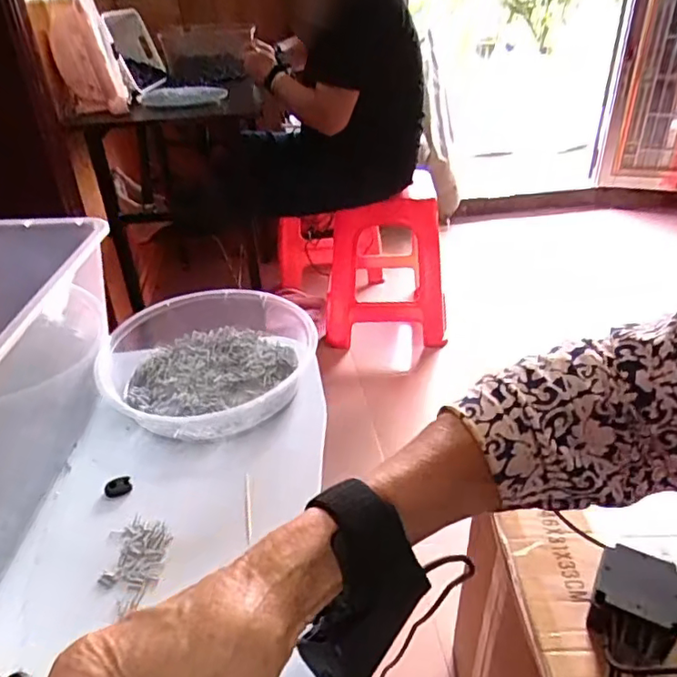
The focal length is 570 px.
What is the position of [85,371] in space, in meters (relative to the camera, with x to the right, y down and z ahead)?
(-0.213, 0.028, 0.479)

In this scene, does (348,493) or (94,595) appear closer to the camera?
(348,493)

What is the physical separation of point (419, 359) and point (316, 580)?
176.0cm

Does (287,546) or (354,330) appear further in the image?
(354,330)

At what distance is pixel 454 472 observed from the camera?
27.7 centimetres

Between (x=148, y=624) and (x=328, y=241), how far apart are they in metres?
2.20

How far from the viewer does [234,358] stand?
541 mm

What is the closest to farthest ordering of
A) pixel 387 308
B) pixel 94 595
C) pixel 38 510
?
1. pixel 94 595
2. pixel 38 510
3. pixel 387 308

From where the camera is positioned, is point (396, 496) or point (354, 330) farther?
point (354, 330)

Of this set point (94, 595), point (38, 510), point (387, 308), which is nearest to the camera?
point (94, 595)

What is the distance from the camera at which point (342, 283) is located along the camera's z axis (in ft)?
6.10

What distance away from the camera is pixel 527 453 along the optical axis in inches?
11.43

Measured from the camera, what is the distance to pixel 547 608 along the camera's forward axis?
57.9cm

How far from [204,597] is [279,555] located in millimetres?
33

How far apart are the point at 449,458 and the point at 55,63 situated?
1.56 m

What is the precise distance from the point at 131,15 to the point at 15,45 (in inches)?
24.00

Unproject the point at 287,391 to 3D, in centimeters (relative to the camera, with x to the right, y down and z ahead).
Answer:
(-4.2, 4.4, 47.2)

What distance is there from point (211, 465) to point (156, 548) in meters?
0.08

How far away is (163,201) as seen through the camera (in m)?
2.20

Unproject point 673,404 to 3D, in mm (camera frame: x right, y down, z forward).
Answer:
(167, 33, 284)

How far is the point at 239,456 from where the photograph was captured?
45.2 centimetres

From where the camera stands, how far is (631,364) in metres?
0.30

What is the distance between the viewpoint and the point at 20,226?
48.7 centimetres
